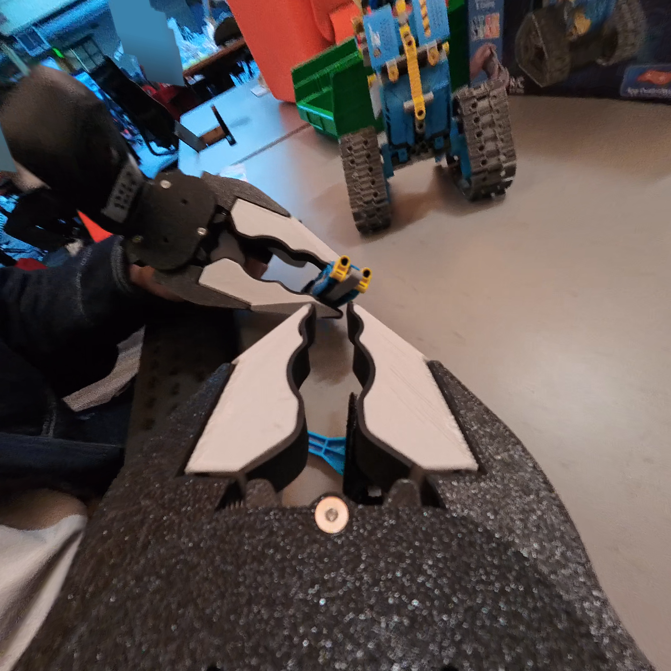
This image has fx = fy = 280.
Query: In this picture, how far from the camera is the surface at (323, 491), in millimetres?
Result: ~172 millimetres
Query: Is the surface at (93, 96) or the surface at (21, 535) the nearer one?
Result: the surface at (93, 96)
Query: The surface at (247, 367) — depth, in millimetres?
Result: ~92 millimetres
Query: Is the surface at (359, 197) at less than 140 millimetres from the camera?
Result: no
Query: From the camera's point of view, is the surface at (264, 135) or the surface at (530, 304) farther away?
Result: the surface at (264, 135)
